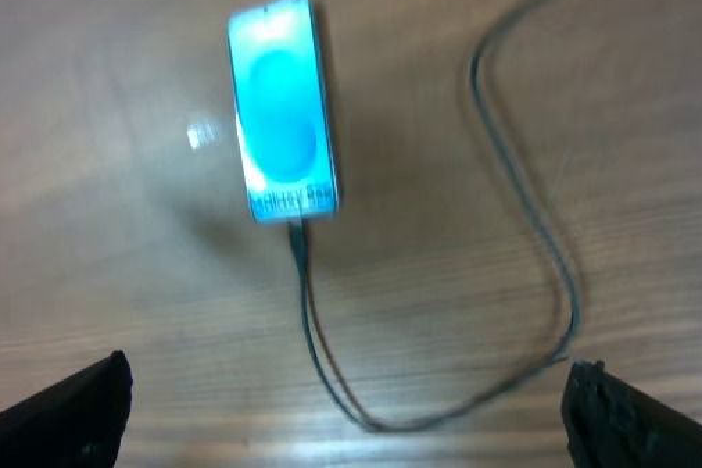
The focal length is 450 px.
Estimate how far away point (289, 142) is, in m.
0.32
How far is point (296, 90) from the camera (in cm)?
31.1
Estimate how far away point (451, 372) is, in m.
0.29
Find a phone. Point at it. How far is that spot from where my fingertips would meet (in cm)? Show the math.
Where the fingertips would meet: pixel (347, 382), depth ≈ 9.5 cm
Phone: pixel (283, 122), depth ≈ 31.6 cm
Ahead = object depth − fingertip depth = 31.6 − 9.5 = 22.1 cm
Right of the fingertips ≈ -4.5 cm
Down from the fingertips ≈ -10.1 cm
Total distance = √(ahead² + right² + down²) = √(22.1² + (-4.5)² + (-10.1)²) = 24.7 cm
